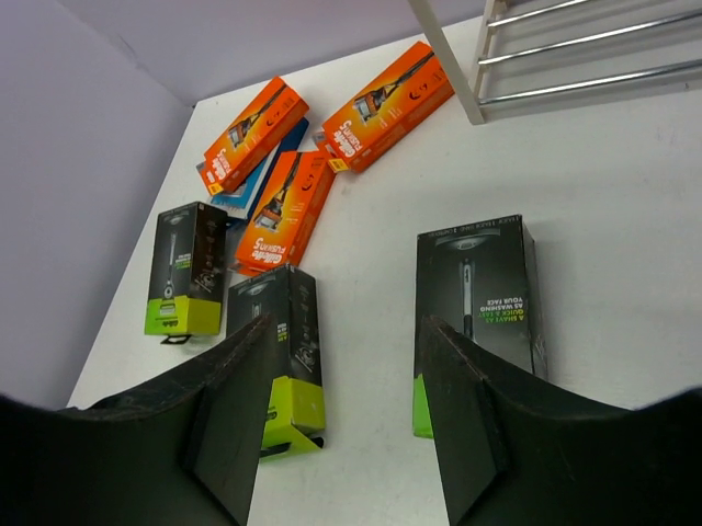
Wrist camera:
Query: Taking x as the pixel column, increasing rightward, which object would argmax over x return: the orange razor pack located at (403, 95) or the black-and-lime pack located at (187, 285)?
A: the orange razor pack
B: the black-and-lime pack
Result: A
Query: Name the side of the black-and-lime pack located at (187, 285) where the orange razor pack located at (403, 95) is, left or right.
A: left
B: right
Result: B
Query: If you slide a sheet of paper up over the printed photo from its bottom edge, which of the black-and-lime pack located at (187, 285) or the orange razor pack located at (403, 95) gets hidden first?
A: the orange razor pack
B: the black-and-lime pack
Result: B
